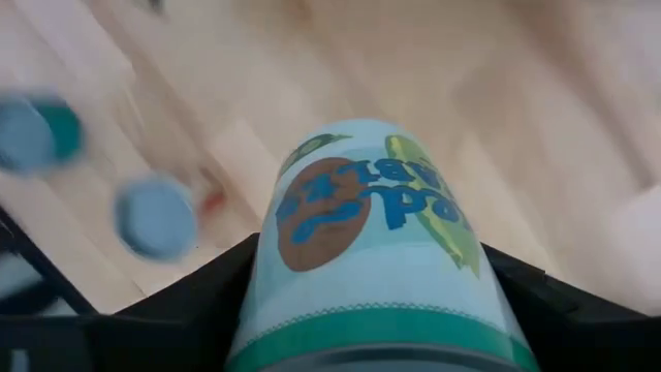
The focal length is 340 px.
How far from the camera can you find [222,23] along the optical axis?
25.5cm

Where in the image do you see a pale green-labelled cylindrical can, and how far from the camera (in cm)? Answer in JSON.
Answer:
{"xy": [377, 243], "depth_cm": 6.4}

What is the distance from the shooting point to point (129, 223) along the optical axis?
0.245 metres

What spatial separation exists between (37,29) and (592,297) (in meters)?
0.387

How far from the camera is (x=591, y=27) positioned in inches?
9.05

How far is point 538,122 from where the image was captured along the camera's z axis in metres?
0.248

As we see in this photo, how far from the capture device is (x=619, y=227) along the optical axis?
26.2cm

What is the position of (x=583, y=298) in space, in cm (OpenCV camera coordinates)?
(5.0, 2.2, 6.5)

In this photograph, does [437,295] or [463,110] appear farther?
[463,110]

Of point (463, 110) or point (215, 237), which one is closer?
point (463, 110)

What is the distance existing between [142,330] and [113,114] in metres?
0.297

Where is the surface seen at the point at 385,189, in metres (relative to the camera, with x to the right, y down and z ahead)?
(0.013, 0.000, 0.077)

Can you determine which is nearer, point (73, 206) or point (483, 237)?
point (483, 237)

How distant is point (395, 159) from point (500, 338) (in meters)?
0.050

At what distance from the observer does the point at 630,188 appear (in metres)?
0.254

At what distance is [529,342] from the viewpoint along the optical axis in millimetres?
67

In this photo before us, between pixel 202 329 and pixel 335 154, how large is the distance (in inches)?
2.15

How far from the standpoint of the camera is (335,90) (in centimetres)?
25.9
